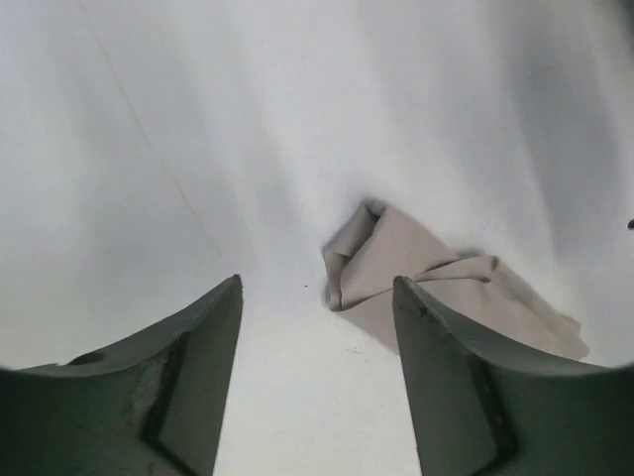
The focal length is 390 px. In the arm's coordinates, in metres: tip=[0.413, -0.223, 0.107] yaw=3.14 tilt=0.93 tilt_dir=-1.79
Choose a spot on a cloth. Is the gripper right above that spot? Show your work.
Cloth: pixel (381, 245)
Going straight down, the gripper lands at: (274, 273)
Error right in the image ≈ 0.073 m
Error up in the image ≈ 0.016 m
Image right, in the arm's axes = (cos(yaw), sin(yaw)) = (cos(3.14), sin(3.14)) = (-1.000, 0.002)
Image up, in the arm's axes = (-sin(yaw), cos(yaw)) = (-0.002, -1.000)
Move = error right × image right + error up × image up = 0.073 × (-1.000, 0.002) + 0.016 × (-0.002, -1.000) = (-0.073, -0.016) m
New position = tip + move = (0.413, -0.223) + (-0.073, -0.016) = (0.340, -0.239) m
Length of the move = √((-0.073)² + (-0.016)²) = 0.075 m
Lined up (within 0.02 m)? 0.075 ≥ 0.02, so no
